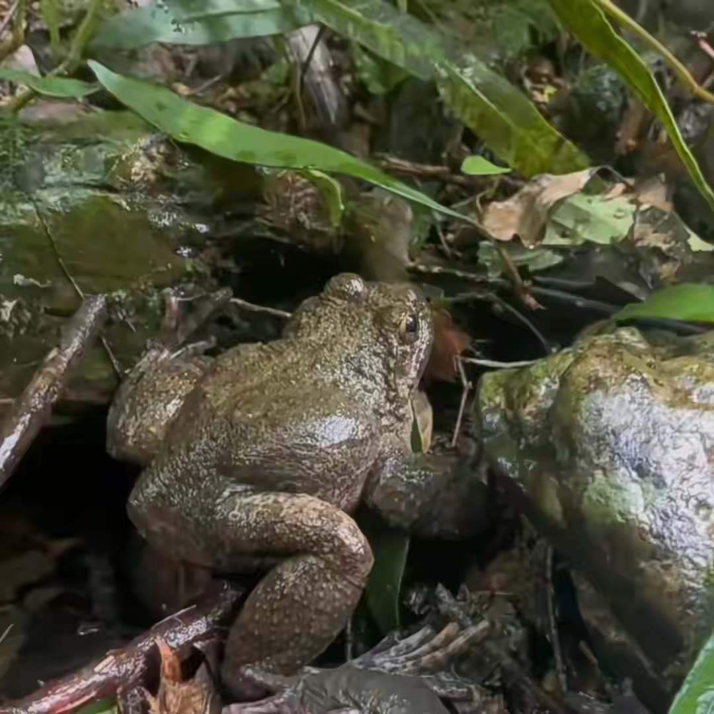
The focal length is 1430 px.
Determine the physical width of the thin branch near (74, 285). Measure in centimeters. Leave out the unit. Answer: 0.1
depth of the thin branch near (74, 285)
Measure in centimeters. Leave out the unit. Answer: 31.2
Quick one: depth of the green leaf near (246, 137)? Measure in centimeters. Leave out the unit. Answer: 29.5
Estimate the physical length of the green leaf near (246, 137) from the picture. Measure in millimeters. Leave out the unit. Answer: 83
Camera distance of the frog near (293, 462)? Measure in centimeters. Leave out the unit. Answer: 27.9
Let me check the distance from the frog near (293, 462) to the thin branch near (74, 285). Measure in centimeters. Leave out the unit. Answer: 6.9
